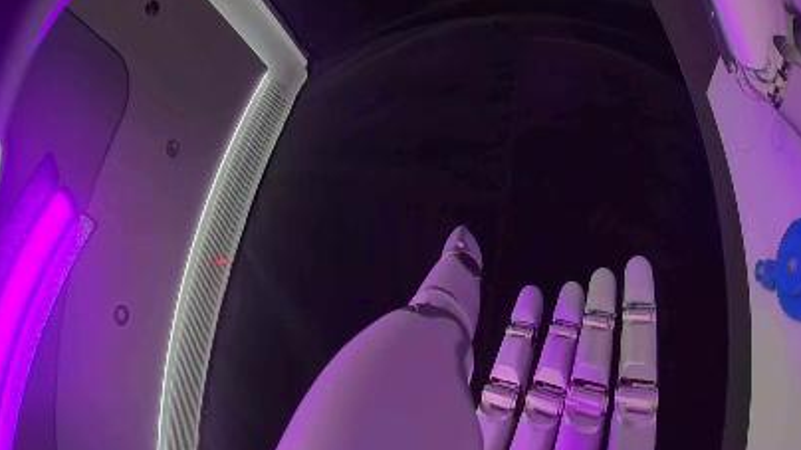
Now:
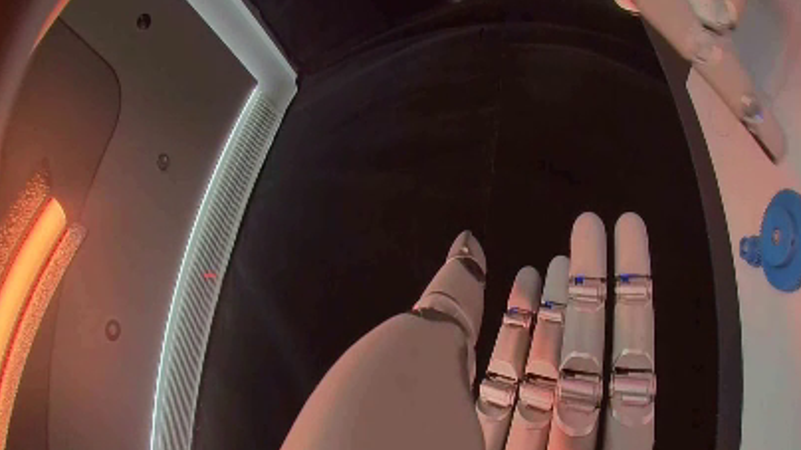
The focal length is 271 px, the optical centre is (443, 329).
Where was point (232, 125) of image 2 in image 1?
[243, 111]
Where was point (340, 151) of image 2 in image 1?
[351, 140]
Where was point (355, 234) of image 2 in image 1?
[366, 227]
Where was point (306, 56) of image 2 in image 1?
[316, 42]
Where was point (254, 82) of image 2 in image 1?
[264, 68]
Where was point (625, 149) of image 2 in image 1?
[641, 154]
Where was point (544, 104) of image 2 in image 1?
[560, 101]
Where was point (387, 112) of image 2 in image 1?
[400, 102]
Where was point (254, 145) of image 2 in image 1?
[264, 131]
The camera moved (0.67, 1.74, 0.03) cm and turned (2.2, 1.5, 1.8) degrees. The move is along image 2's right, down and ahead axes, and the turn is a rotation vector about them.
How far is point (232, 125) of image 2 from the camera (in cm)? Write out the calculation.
Match in image 1: (243, 111)
Lens distortion: too large to triangulate
Depth by eye ≈ 104.0 cm
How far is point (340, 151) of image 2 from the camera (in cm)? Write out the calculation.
Match in image 1: (351, 140)
Lens distortion: too large to triangulate
Depth by eye ≈ 85.5 cm
